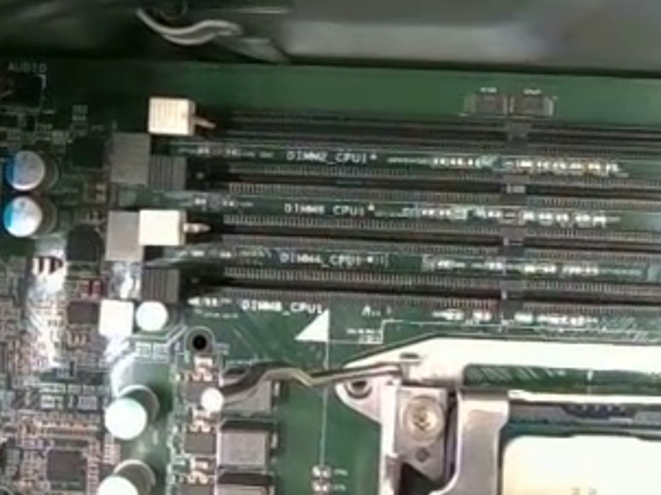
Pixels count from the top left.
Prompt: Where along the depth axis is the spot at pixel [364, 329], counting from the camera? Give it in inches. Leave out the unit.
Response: 7

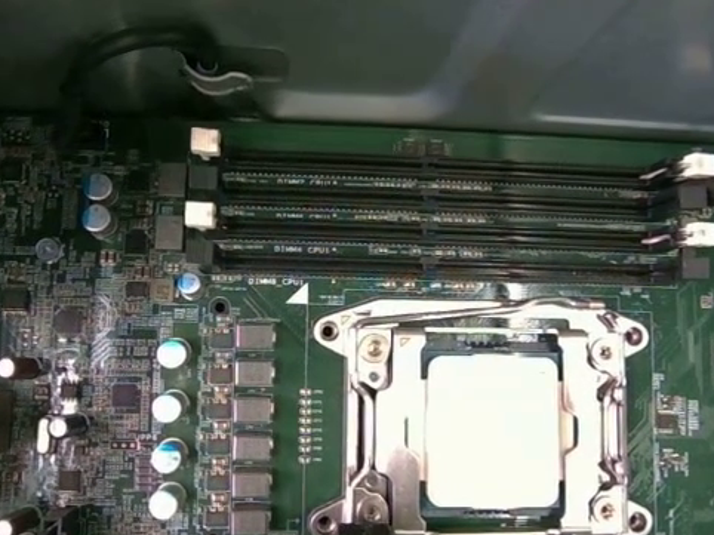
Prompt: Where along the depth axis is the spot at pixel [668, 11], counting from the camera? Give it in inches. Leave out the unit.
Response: 5

